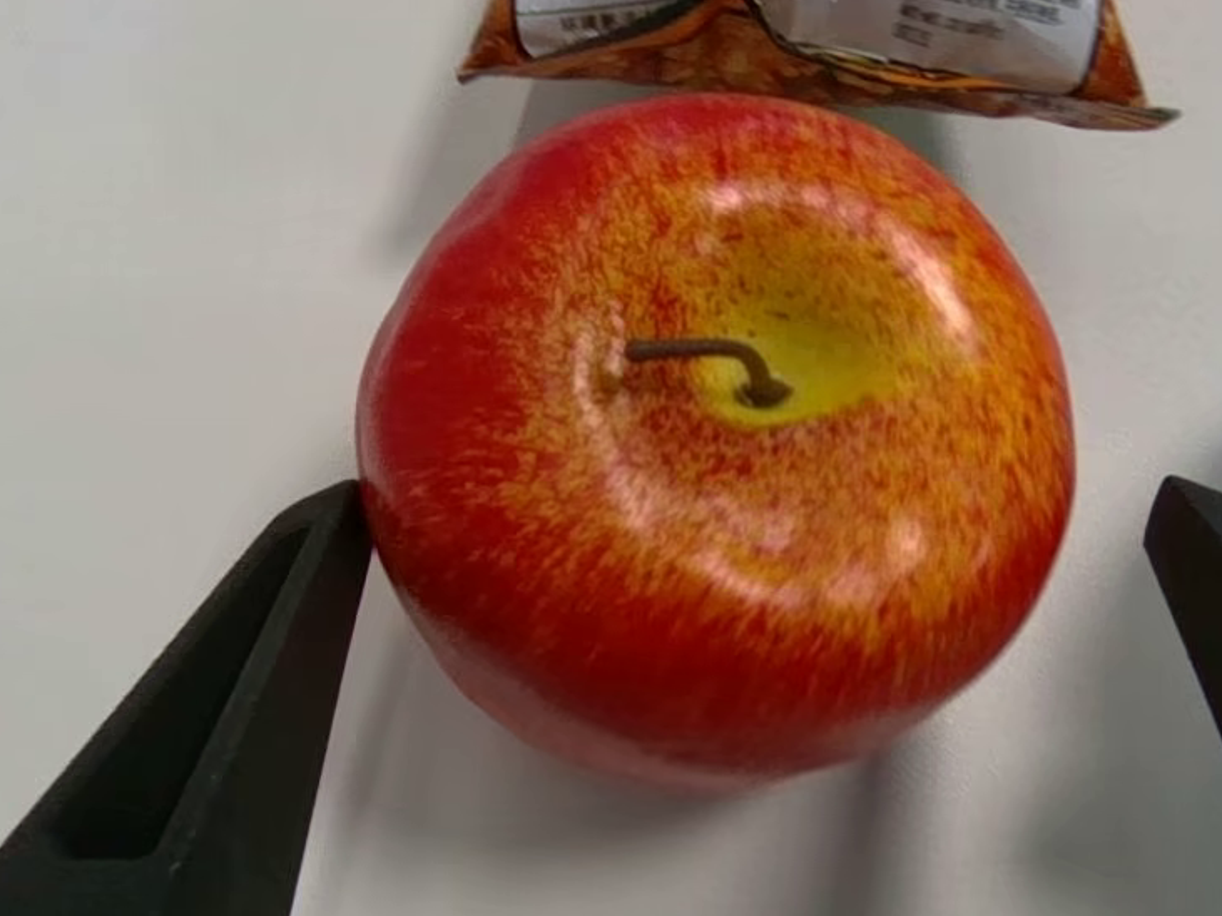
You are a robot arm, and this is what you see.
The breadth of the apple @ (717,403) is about 7 cm.
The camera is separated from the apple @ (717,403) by 10 cm.
